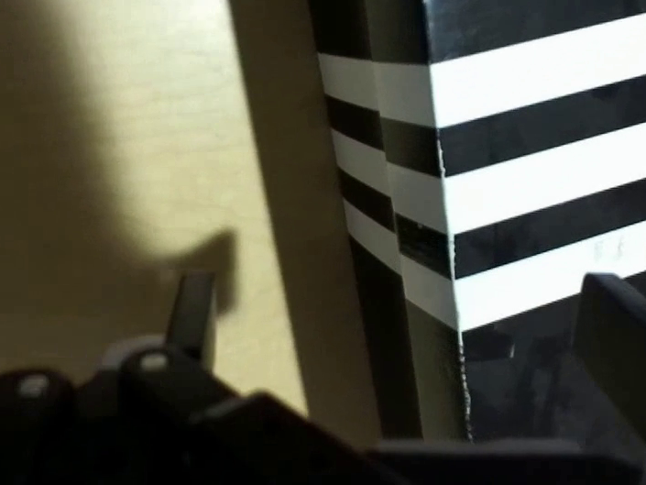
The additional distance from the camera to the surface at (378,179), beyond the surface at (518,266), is 4.7 centimeters.
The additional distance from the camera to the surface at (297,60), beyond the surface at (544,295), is 7.3 centimeters.
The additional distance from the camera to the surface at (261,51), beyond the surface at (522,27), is 10.3 centimeters.
